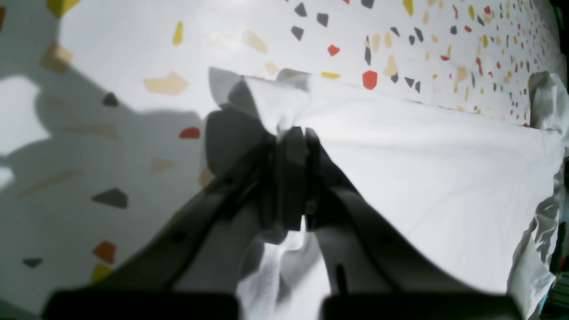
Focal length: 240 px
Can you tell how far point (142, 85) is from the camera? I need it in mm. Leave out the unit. 89
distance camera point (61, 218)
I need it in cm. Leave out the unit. 7.9
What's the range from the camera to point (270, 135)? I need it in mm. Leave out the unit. 108
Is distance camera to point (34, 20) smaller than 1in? no
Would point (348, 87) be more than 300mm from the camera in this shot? no
